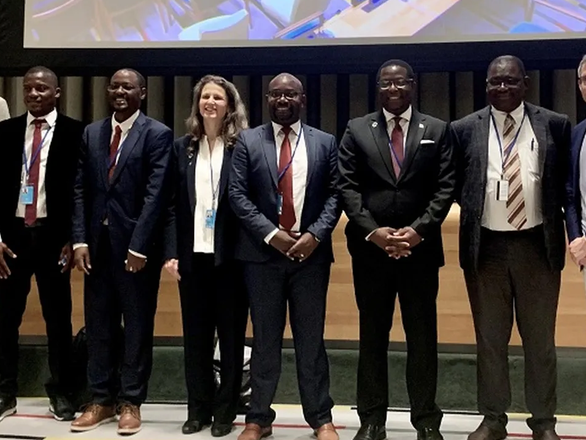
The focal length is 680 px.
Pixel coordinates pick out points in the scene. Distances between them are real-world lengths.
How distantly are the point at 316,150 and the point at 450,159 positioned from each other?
56cm

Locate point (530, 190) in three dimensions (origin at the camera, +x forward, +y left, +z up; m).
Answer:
(2.74, -0.95, 0.12)

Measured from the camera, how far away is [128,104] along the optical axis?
10.2ft

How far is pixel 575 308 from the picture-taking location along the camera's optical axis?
132 inches

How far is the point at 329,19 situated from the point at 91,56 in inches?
66.6

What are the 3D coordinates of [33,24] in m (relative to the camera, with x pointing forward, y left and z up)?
(4.83, 1.86, 1.40)

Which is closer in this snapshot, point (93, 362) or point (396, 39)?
point (93, 362)

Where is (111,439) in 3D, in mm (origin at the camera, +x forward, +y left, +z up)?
(2926, 784, -944)

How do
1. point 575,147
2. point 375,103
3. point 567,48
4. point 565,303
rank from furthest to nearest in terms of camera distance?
1. point 375,103
2. point 567,48
3. point 565,303
4. point 575,147

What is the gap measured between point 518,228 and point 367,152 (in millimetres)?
678

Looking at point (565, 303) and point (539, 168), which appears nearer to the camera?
point (539, 168)

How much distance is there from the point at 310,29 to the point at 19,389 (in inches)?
113

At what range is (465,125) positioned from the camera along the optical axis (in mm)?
2882

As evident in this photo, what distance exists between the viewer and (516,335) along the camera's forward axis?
3.42 metres

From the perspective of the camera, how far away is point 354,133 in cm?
284

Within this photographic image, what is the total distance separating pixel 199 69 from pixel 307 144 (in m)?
2.07

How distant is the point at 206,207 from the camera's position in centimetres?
297

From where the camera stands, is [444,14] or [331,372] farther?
[444,14]

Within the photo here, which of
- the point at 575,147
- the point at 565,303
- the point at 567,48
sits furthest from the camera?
the point at 567,48

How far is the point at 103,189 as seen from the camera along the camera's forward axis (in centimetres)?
307

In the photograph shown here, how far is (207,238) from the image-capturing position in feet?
9.61

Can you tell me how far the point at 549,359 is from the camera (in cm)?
278

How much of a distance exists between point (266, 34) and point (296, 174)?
6.74ft
